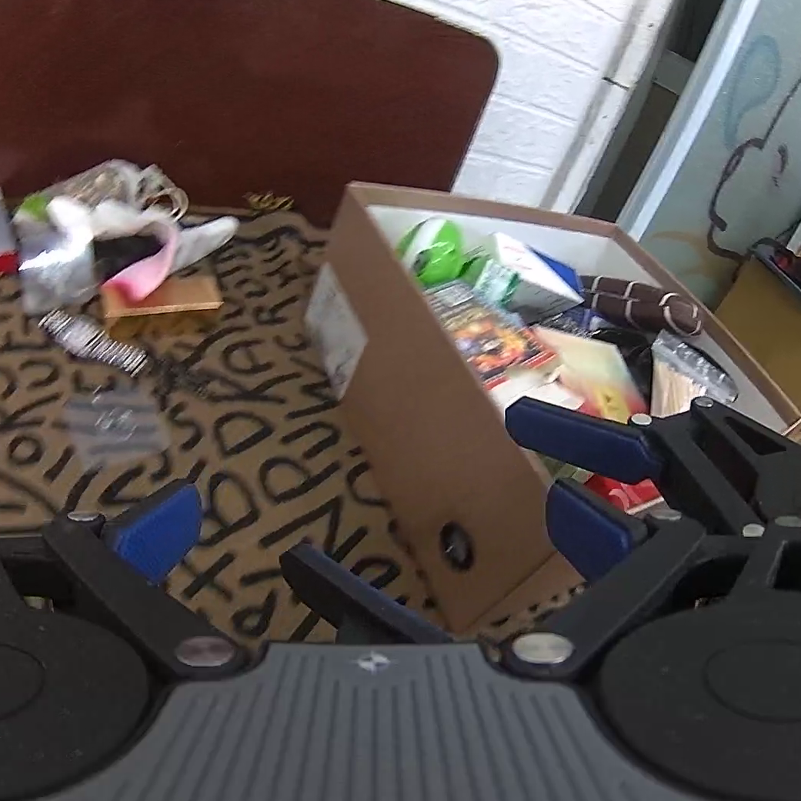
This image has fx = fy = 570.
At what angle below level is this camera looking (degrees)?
42 deg
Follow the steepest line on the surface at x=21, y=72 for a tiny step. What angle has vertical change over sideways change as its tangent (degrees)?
86 deg
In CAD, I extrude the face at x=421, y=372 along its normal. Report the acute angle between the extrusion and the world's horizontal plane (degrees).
0 deg
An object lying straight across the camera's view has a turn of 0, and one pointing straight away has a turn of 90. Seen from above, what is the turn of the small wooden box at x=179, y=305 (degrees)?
29 deg
